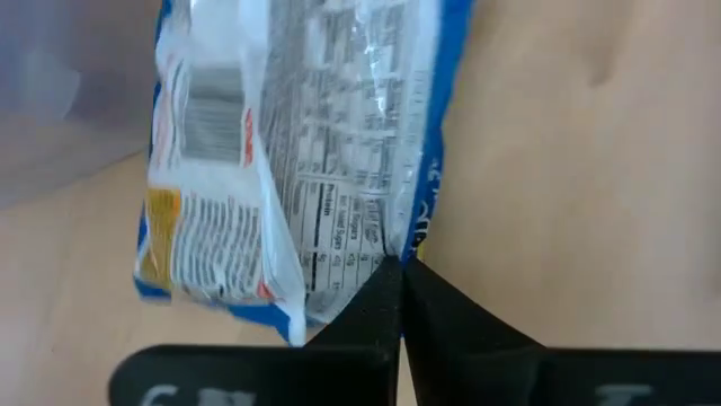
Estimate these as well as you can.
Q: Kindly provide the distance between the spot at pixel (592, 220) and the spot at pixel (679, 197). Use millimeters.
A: 26mm
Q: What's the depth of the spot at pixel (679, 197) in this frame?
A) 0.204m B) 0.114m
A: B) 0.114m
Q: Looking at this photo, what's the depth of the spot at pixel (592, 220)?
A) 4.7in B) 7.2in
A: A) 4.7in
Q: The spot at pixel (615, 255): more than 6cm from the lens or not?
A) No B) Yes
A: B) Yes
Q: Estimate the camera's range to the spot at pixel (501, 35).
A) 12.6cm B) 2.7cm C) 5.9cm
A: A) 12.6cm
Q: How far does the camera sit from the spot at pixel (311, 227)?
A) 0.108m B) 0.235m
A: A) 0.108m
